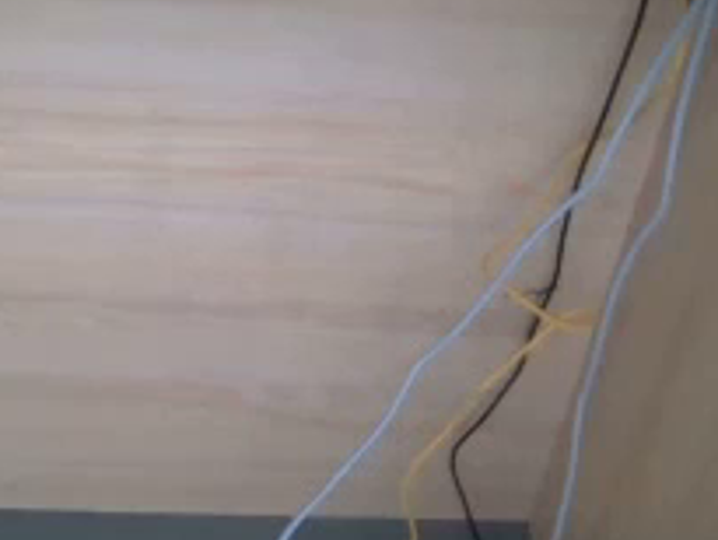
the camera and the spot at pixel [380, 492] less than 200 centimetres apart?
yes
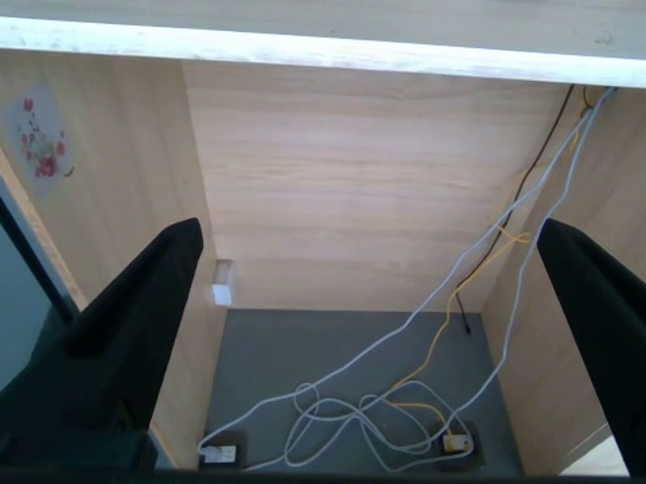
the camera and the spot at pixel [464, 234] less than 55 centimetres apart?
no
